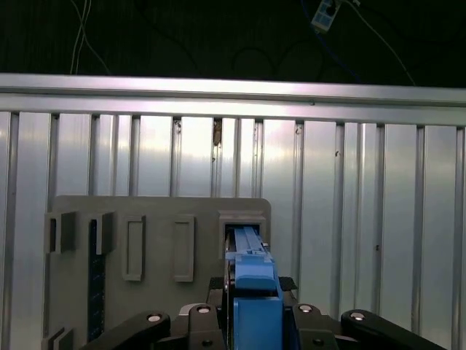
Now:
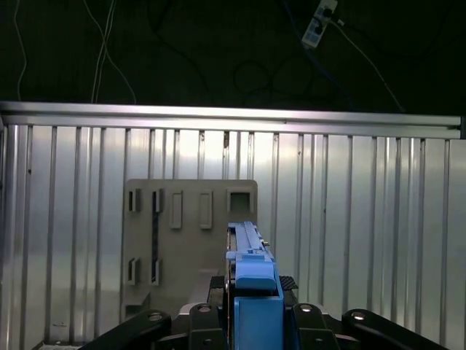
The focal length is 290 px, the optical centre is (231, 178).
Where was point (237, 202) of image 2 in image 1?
hidden
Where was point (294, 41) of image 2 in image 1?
[302, 24]
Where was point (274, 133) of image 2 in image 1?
[295, 120]
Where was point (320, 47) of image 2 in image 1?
[332, 31]
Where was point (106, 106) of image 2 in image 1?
[20, 78]
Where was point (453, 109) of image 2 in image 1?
out of view
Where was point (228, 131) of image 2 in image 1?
[220, 118]
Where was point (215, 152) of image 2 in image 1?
[198, 151]
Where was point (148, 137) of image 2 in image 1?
[88, 128]
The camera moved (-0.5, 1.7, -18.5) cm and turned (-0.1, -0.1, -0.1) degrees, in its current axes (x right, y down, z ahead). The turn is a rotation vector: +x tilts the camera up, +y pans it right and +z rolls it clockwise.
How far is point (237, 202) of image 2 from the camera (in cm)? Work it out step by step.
Same point in image 1: hidden, so can't triangulate
Depth ~ 45.4 cm
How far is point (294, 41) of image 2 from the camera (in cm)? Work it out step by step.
Same point in image 1: (302, 24)
Lens distortion: small
With the camera's turn undone = (302, 24) rotated by (0.1, 0.1, 0.1) degrees = (303, 23)
Disparity in y = 23 - 41 = -18 px
Pixels from centre = 23 - 178 = -155 px
Depth = (focal length * move down - pixels from centre * move ahead) / disparity = (290 * 1.7 - (-155) * (-18.5)) / (-18) = (493 - 2867.5) / (-18) = -2374.5 / (-18) = 131.9 cm
